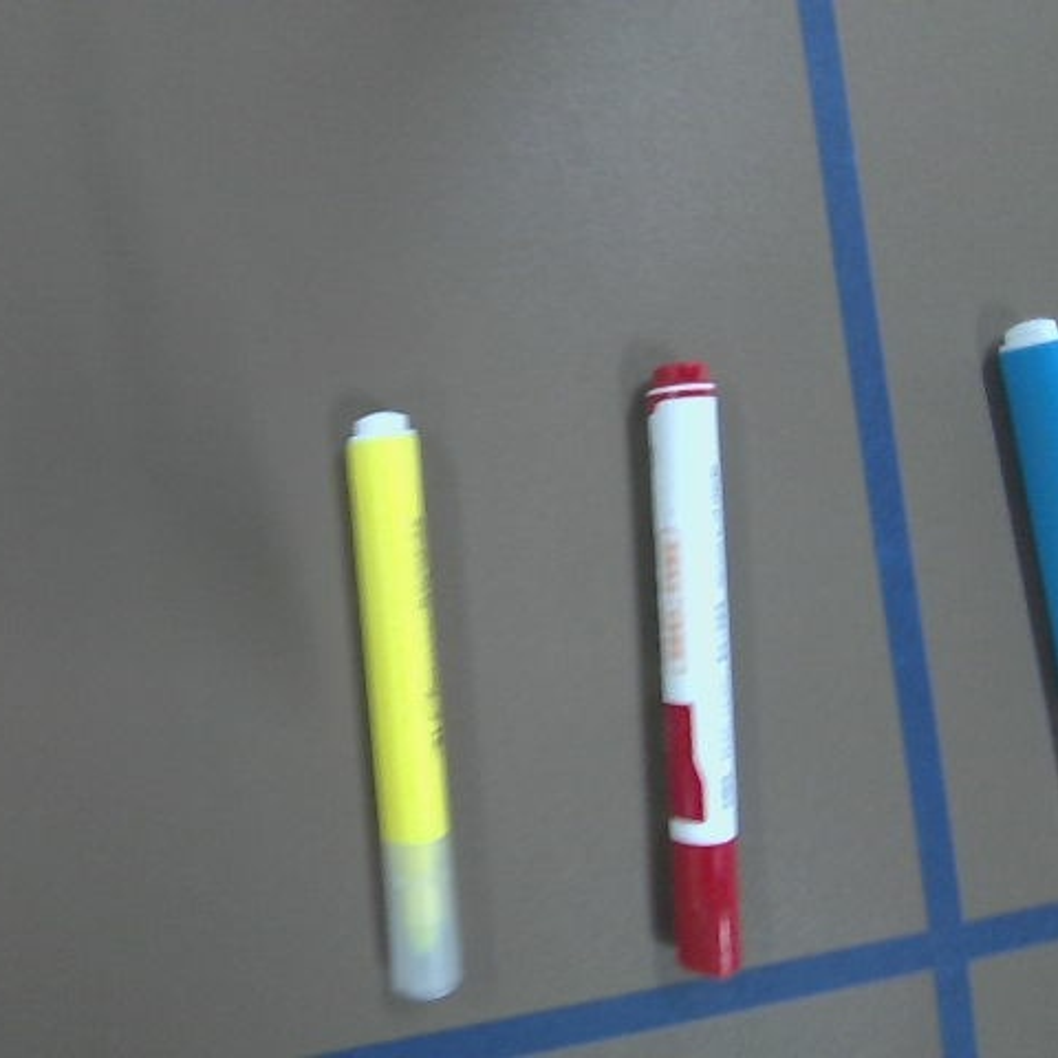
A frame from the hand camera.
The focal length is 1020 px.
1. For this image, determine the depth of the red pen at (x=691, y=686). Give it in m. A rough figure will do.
Close to 0.23 m.
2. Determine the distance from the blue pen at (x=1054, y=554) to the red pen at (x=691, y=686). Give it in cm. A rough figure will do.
The distance is about 10 cm.
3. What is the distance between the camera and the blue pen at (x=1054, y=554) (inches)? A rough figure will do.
It's about 10 in away.
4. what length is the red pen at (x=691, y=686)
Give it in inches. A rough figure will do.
My estimate is 6 in.
